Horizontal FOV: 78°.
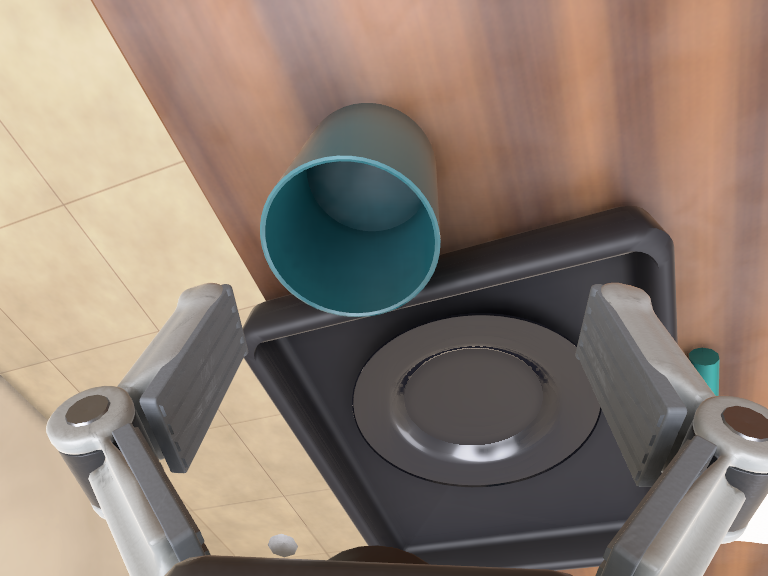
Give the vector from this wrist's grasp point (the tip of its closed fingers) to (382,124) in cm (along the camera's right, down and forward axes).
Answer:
(-0.7, -7.8, 6.8)

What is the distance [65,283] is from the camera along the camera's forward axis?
1.270m

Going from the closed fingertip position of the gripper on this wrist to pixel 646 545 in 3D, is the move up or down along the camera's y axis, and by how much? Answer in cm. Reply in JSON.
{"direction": "down", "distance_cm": 2.8}

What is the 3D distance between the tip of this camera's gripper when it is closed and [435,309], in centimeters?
15.4

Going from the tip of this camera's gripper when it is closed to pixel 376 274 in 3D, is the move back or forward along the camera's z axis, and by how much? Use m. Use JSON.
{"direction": "forward", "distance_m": 0.091}

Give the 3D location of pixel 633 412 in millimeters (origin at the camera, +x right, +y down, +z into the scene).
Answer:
(53, 26, 101)

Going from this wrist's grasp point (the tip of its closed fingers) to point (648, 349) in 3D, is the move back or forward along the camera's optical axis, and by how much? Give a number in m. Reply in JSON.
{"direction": "back", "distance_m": 0.034}

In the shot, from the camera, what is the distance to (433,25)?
21.2 cm

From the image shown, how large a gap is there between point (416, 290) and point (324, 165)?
9.5cm

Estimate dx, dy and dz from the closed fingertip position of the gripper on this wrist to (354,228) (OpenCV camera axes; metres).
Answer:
(-0.023, -0.042, 0.131)

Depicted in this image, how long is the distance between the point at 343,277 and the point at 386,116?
76 millimetres

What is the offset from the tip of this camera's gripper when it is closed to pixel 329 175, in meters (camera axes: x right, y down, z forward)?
(-0.035, -0.068, 0.115)

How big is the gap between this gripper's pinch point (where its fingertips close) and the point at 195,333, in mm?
56

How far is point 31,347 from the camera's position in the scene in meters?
1.412

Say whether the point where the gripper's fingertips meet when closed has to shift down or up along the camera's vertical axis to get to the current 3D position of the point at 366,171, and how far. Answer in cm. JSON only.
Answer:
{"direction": "up", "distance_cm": 6.9}

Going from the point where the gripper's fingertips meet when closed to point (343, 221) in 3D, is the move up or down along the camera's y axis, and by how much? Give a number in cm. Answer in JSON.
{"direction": "up", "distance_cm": 4.5}

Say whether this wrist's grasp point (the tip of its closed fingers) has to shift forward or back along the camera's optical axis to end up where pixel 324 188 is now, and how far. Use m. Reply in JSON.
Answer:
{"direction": "forward", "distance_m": 0.119}

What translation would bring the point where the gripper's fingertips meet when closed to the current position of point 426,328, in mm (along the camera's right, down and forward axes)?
(18, 15, 141)

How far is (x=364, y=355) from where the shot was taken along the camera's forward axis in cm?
31.2

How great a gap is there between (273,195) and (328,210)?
8.8 centimetres
